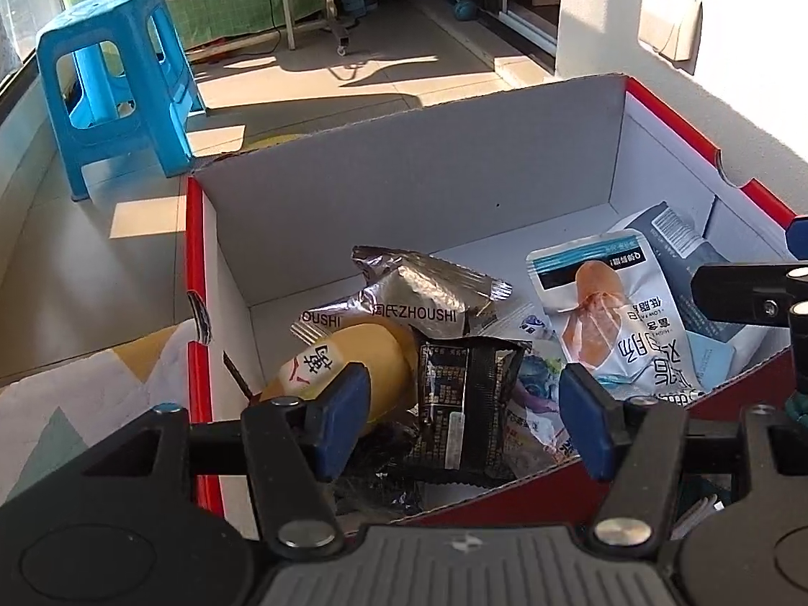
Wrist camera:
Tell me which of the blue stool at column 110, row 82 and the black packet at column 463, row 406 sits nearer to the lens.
I'd say the black packet.
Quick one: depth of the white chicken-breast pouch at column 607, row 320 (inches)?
The camera is 9.8 in from the white chicken-breast pouch at column 607, row 320.
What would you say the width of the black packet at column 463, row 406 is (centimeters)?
About 3.8 cm.
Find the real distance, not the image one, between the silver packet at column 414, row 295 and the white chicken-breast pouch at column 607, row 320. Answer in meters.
I get 0.102 m.
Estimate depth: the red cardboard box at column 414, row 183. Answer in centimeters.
The depth is 32.6 cm.
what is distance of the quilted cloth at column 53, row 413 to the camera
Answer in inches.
About 10.6 in.
